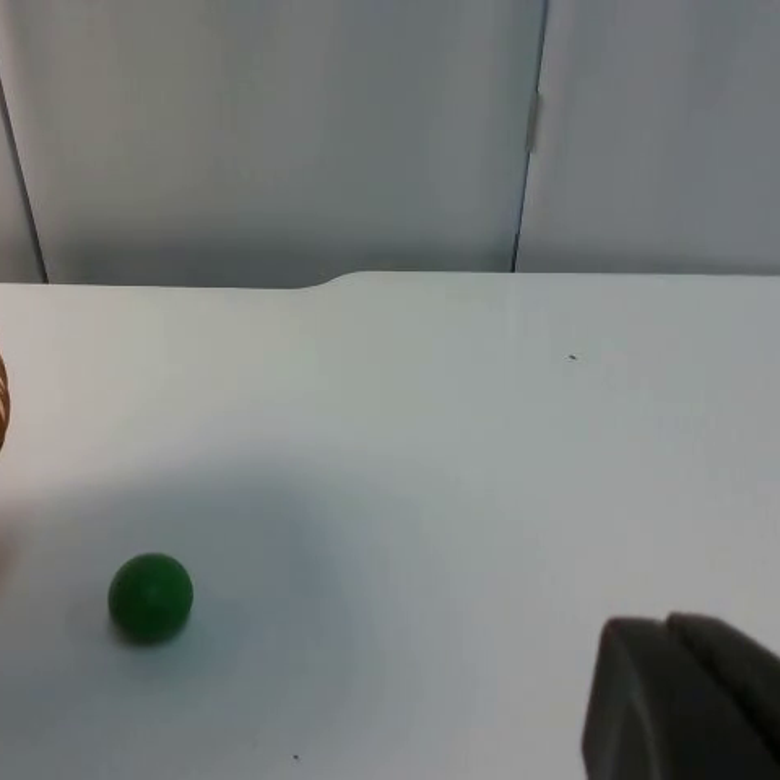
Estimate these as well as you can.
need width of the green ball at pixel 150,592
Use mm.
42 millimetres
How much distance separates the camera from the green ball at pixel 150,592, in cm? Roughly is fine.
50 centimetres
